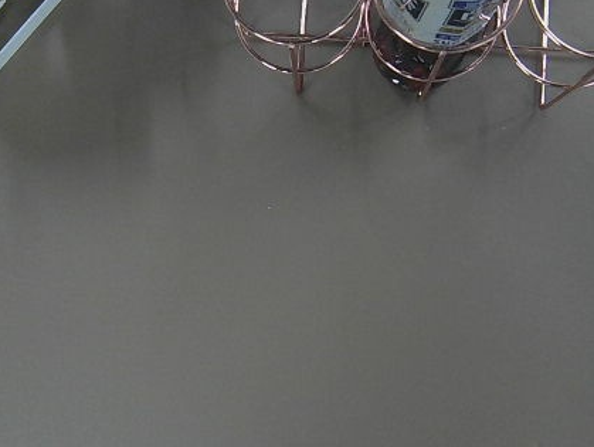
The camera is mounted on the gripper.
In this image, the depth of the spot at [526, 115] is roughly 47.8 cm.
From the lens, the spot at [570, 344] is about 46.5 cm away.
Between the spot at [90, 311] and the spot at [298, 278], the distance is 15.6 cm.
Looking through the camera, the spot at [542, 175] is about 47.4 cm away.
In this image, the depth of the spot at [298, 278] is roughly 47.9 cm.
